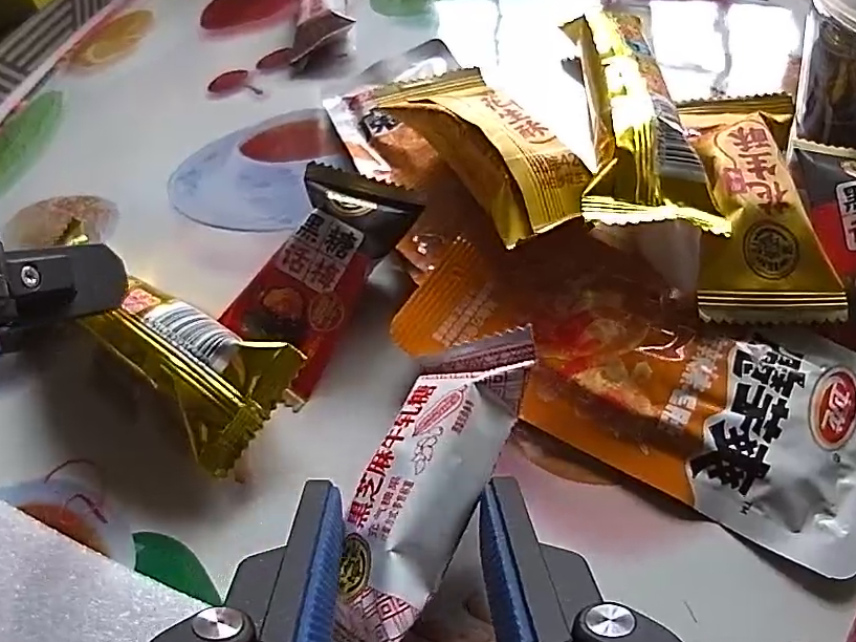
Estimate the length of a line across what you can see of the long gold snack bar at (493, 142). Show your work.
Real span ≈ 2.6 cm
Opposite edges: (458, 176), (526, 112)
Span in the image = √((526 − 458)² + (176 − 112)²) = 93 px
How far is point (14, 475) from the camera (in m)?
0.173
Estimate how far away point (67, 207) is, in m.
0.254
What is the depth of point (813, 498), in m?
0.111
